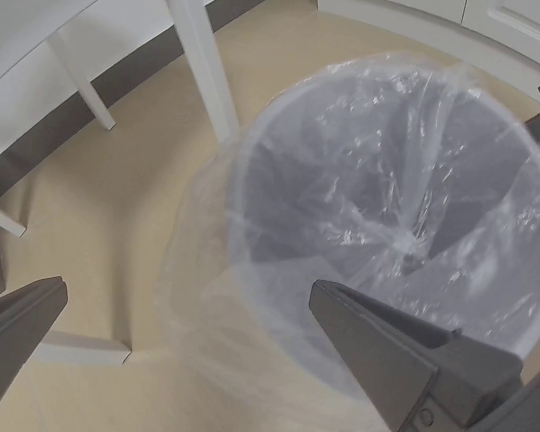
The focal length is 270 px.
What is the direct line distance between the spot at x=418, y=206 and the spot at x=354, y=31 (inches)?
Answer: 24 in
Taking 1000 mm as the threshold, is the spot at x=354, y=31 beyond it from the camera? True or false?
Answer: false
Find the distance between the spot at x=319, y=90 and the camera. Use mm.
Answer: 200 mm
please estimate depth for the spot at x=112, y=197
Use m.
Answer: 0.46 m
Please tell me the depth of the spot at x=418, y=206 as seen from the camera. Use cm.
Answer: 23 cm
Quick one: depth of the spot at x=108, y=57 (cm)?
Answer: 49 cm
